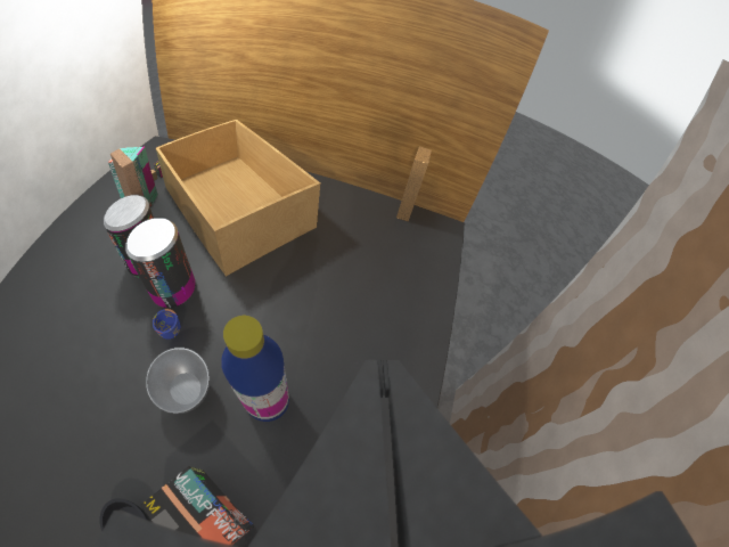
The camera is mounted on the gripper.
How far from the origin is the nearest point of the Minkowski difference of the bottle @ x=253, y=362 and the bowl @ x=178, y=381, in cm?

3.5 cm

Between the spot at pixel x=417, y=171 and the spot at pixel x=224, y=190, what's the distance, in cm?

35.8 cm

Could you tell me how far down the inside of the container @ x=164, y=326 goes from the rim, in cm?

1.5 cm

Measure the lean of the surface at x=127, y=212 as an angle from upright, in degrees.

90°

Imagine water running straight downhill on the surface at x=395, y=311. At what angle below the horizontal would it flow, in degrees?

0°

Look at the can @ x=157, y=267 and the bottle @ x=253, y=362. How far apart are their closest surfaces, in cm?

15.6 cm

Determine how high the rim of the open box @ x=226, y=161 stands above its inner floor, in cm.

8.9 cm

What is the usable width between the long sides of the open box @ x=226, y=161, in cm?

16.7 cm

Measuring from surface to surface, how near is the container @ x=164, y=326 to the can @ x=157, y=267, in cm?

1.2 cm

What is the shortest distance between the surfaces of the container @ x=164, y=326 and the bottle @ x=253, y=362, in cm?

12.4 cm

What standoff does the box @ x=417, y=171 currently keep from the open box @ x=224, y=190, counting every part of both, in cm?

15.3 cm

